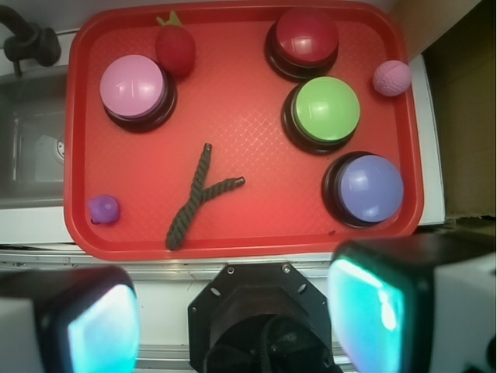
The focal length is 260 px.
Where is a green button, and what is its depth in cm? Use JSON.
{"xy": [327, 104], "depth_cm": 25.6}
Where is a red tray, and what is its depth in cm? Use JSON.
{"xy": [231, 96], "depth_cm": 29.6}
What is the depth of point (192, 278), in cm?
28.3
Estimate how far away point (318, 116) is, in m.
0.257
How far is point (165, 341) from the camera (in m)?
0.281
